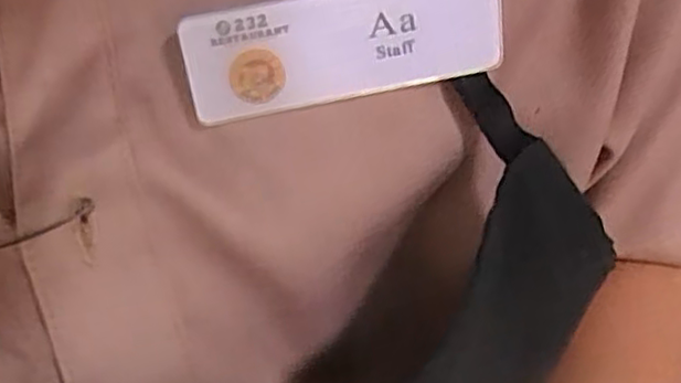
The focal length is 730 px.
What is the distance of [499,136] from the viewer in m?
0.184

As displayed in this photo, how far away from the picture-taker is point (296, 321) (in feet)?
0.630

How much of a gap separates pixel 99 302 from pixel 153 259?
16mm

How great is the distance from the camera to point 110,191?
169 mm

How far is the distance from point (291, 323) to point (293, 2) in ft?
0.268

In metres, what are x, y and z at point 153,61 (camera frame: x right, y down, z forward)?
(-0.045, -0.031, 0.176)

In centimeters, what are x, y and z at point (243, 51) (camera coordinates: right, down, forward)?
(-2.2, -3.2, 16.7)

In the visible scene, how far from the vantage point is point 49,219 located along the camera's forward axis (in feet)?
0.546

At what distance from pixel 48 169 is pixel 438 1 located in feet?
0.324

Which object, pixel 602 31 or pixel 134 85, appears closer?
pixel 134 85

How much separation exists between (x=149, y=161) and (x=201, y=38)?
1.23 inches

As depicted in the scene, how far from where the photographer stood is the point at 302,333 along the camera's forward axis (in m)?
0.195

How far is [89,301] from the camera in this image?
16.9 centimetres

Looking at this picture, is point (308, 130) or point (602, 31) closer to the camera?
point (308, 130)

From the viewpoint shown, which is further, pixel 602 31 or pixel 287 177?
pixel 602 31

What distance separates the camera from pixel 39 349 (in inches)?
6.83

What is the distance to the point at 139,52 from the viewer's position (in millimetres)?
175

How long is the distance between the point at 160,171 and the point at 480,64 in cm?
8.2

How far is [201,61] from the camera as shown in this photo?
0.166m

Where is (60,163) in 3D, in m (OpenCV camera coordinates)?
(-0.065, -0.006, 0.168)

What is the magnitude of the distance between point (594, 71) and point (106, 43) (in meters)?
0.132
